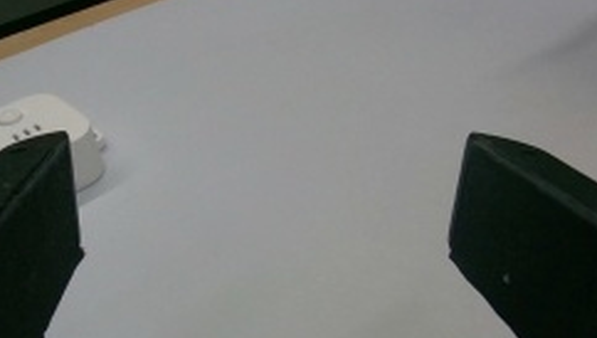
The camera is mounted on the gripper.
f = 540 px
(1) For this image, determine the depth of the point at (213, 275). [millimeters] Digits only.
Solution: 236
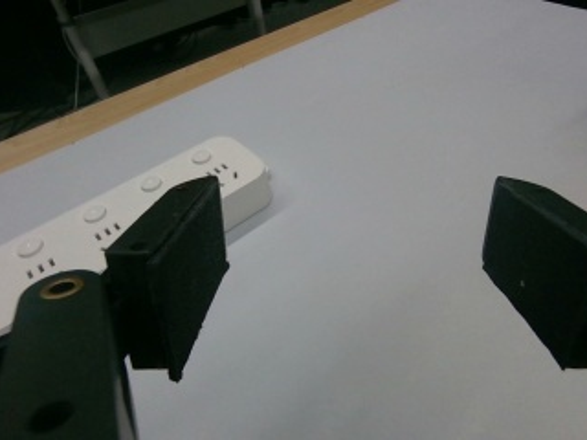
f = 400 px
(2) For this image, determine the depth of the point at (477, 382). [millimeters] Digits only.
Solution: 201
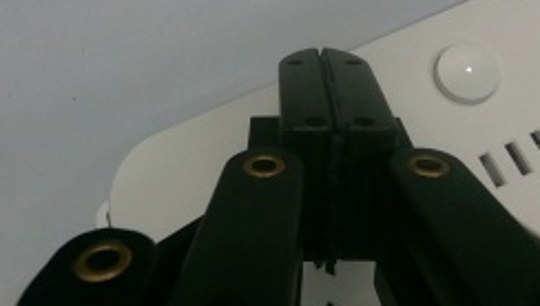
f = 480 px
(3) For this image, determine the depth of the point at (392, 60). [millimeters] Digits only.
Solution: 113
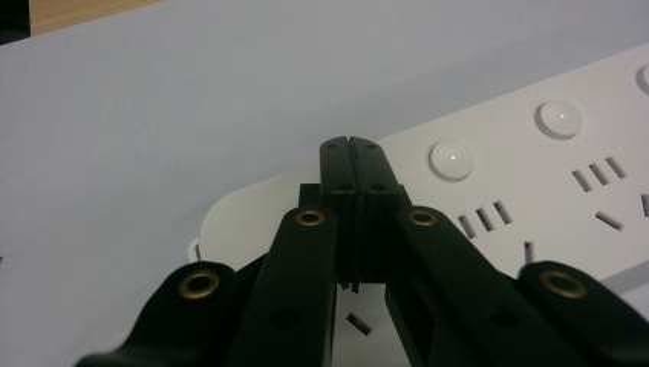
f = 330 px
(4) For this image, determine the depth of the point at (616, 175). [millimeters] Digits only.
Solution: 108
